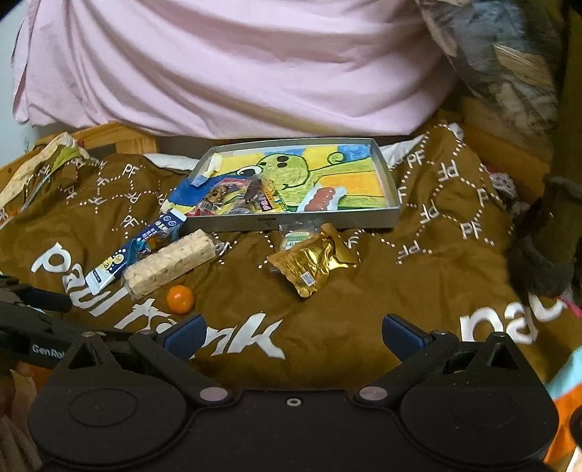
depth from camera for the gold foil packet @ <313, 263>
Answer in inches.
About 11.7 in
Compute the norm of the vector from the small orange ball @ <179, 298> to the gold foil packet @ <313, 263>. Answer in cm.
About 15.4 cm
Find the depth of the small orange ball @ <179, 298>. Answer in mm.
About 282 mm
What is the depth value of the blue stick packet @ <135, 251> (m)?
About 0.312 m
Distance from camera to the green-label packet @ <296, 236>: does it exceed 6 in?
Yes
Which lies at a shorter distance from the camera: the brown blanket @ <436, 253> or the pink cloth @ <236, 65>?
The brown blanket
